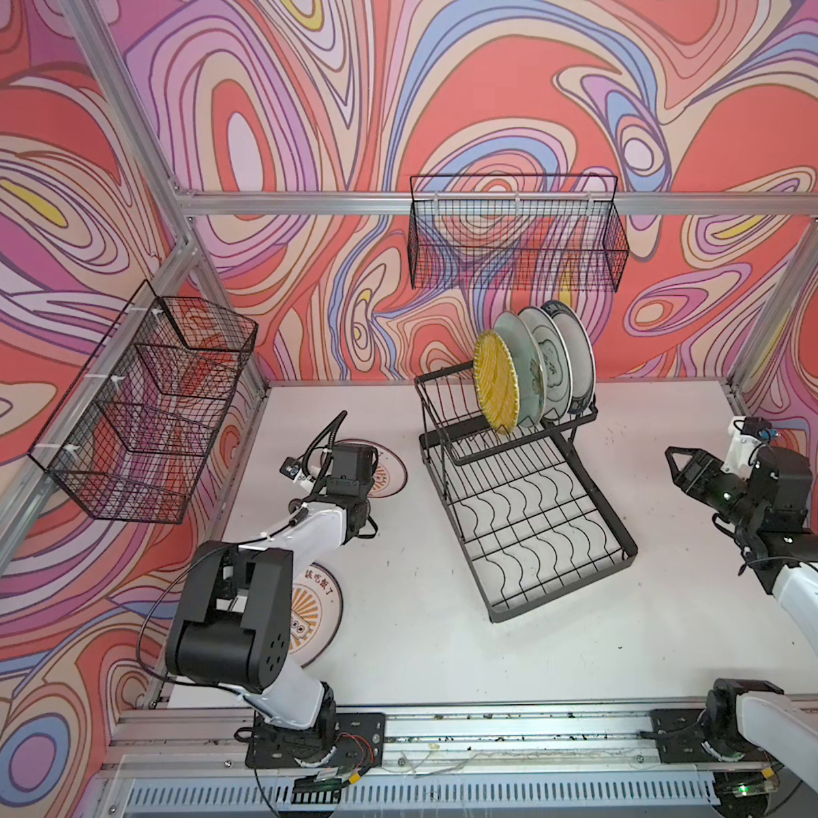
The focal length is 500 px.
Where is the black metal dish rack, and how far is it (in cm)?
(548, 524), 96.5 cm
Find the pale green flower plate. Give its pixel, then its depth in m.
(519, 339), 0.825 m
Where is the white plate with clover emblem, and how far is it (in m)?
(558, 392), 0.848 m
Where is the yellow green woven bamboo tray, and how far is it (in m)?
(494, 377), 0.867 m
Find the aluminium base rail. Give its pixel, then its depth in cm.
(651, 759), 74.7 cm
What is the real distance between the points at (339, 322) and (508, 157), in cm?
51.0
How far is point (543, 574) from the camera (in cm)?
91.0
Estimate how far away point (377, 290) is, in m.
1.075
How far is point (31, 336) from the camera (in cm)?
63.0
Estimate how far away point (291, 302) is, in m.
1.095
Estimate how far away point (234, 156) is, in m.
0.865
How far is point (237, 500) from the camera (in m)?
1.030
